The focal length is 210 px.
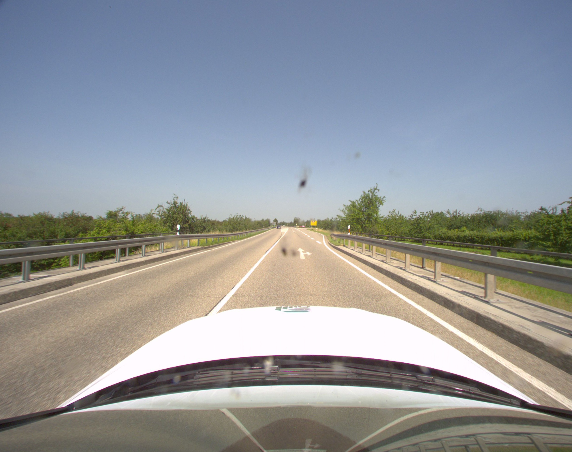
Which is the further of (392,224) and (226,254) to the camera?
(392,224)

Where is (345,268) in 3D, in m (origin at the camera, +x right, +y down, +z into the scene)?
(1.94, 1.49, 7.47)

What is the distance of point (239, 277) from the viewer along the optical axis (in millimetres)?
6243

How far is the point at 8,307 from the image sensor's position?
4.00 metres

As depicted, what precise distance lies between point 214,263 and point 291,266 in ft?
10.0

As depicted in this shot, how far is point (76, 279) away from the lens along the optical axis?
5655mm

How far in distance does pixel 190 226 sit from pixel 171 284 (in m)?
27.0

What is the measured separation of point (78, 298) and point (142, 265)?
3828 mm

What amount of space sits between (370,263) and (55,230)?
1385 inches

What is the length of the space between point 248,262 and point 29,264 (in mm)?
5775

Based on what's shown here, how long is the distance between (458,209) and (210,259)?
7365cm

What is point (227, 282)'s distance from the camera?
223 inches

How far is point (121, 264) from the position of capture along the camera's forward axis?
23.9 ft

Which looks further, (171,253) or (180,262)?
(171,253)

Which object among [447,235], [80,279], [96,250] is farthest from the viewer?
[447,235]

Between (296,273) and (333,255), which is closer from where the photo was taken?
(296,273)

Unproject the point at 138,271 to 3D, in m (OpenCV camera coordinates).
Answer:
(-5.00, 1.52, 7.04)

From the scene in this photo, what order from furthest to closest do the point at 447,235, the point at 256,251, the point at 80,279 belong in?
the point at 447,235 → the point at 256,251 → the point at 80,279

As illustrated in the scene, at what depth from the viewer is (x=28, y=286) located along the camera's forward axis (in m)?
4.68

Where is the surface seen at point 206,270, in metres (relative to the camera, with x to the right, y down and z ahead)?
(-2.80, 1.52, 7.18)

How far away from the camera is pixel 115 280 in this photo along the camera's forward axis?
5973 mm

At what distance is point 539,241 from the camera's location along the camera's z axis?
19.4 metres

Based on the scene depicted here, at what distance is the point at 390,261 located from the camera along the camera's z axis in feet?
25.2
